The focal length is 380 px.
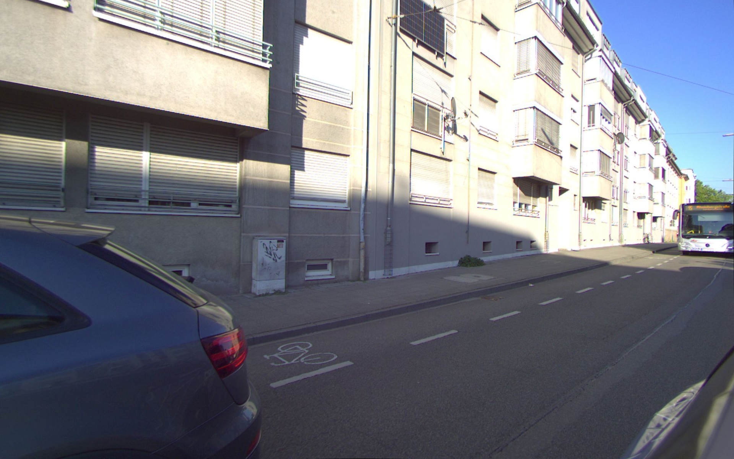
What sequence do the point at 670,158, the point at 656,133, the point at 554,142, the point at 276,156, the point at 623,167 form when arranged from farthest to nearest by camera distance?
the point at 670,158
the point at 656,133
the point at 623,167
the point at 554,142
the point at 276,156

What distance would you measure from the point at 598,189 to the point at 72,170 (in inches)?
986

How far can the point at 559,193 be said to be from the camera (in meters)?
19.8

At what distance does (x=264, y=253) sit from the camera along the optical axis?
24.9 ft

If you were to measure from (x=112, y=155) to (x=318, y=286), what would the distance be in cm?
451

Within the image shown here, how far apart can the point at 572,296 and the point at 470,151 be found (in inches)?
249

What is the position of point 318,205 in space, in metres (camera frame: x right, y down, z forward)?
(-1.01, -0.45, 8.82)

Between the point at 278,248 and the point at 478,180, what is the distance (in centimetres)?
845

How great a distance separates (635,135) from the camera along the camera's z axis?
34.4 m

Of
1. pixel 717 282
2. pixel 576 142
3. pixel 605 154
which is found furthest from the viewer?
pixel 605 154

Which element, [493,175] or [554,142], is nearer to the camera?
[493,175]

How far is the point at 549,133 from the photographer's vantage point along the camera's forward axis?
16243mm

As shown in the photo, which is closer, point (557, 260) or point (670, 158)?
point (557, 260)

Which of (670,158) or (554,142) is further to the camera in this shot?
(670,158)

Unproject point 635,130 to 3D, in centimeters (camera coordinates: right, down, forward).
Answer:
(2464, -821, 3426)

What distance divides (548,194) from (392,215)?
1181 centimetres

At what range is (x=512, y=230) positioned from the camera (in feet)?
51.3

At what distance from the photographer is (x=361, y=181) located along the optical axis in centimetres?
940

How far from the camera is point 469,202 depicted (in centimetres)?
1305

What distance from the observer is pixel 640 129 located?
36.5m

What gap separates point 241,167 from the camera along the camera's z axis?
7.69 meters

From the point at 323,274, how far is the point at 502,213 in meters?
8.93

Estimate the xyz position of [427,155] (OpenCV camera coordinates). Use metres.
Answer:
(1.98, -2.04, 11.51)
